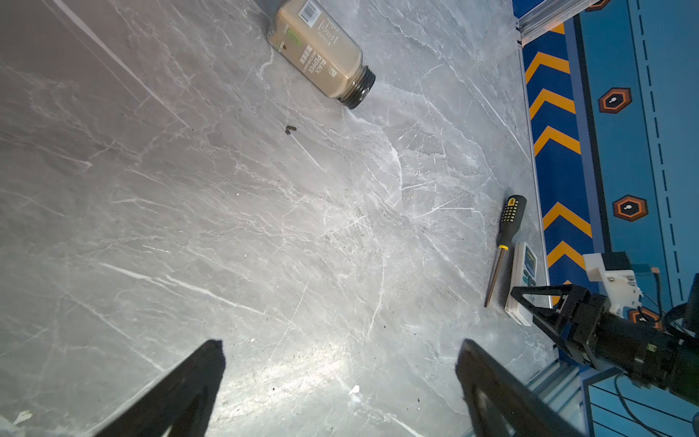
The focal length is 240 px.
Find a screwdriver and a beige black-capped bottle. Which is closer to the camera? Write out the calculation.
Screwdriver: pixel (513, 213), depth: about 41.4 cm
Beige black-capped bottle: pixel (307, 35), depth: about 22.1 cm
Compare the depths: 22.1 < 41.4
Closer to the camera: beige black-capped bottle
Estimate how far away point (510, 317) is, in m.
0.424
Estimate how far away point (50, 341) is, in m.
0.158
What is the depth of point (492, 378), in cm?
7.6
